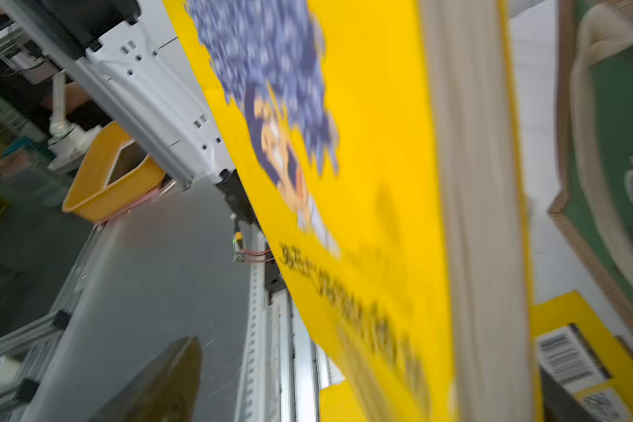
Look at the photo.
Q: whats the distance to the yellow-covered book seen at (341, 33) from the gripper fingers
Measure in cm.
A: The yellow-covered book seen at (341, 33) is 8.2 centimetres away.
